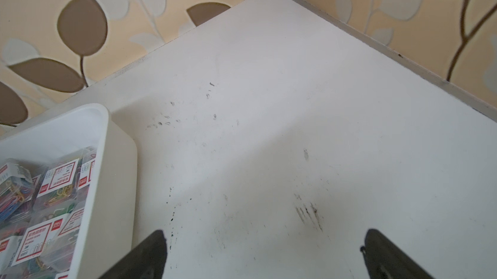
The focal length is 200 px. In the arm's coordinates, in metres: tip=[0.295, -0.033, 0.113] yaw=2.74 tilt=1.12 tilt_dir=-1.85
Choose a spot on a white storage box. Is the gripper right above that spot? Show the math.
White storage box: at (81, 128)
Spot straight below the gripper: (293, 265)
Offset right in the image ≈ -0.275 m
Offset up in the image ≈ 0.148 m
Image right, in the arm's axes = (cos(yaw), sin(yaw)) = (cos(2.74), sin(2.74)) = (-0.920, 0.391)
Image up, in the arm's axes = (-sin(yaw), cos(yaw)) = (-0.391, -0.920)
Move = offset right · image right + offset up · image up = -0.275 · (-0.920, 0.391) + 0.148 · (-0.391, -0.920) = (0.195, -0.244) m
New position = tip + move = (0.295, -0.033) + (0.195, -0.244) = (0.490, -0.277) m
Length of the move = √(0.195² + (-0.244)²) = 0.312 m
Lined up (within 0.02 m)? 0.312 ≥ 0.02, so no
